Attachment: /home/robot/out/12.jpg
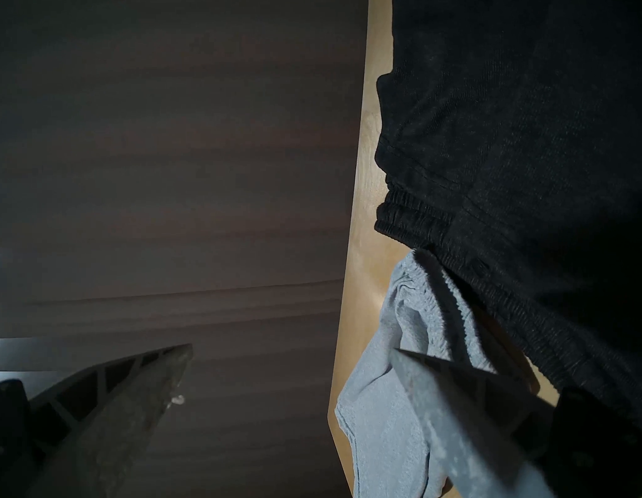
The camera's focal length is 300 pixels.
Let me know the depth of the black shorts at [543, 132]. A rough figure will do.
I'd estimate 13 centimeters.

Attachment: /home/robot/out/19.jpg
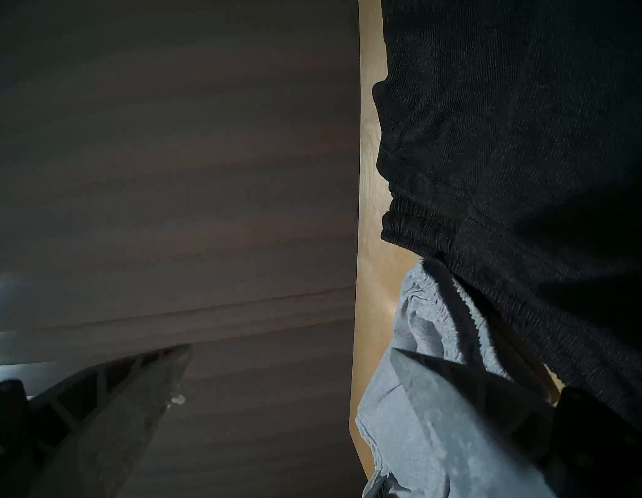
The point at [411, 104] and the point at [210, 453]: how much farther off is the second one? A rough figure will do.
106 centimeters farther.

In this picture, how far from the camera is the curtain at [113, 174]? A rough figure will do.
Maybe 78 centimeters.

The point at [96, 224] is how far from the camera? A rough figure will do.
About 82 centimeters from the camera.

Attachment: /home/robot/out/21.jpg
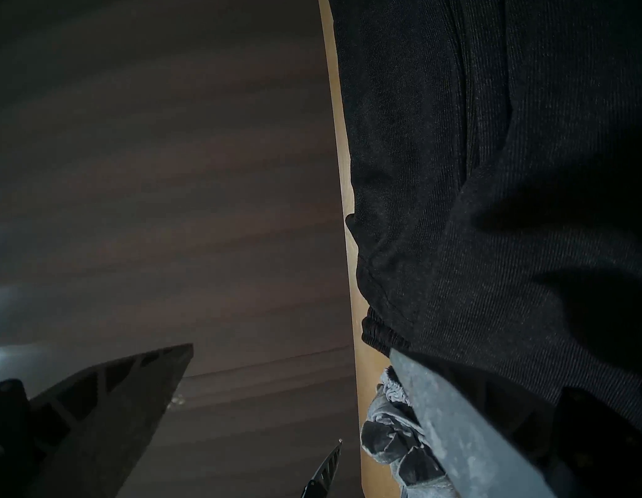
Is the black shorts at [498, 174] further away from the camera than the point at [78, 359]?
Nope.

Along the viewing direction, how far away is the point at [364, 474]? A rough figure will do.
Depth: 62 centimeters.

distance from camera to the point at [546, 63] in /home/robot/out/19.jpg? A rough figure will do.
Maybe 11 centimeters.

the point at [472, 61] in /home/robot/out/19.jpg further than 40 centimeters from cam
Nope.

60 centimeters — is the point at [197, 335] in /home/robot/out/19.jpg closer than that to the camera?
Nope.

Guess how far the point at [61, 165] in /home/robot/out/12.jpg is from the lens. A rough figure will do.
The depth is 73 centimeters.

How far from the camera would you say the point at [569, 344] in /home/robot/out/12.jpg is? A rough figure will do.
13 centimeters.

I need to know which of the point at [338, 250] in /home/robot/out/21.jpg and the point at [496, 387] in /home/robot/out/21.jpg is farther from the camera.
Looks like the point at [338, 250] in /home/robot/out/21.jpg.

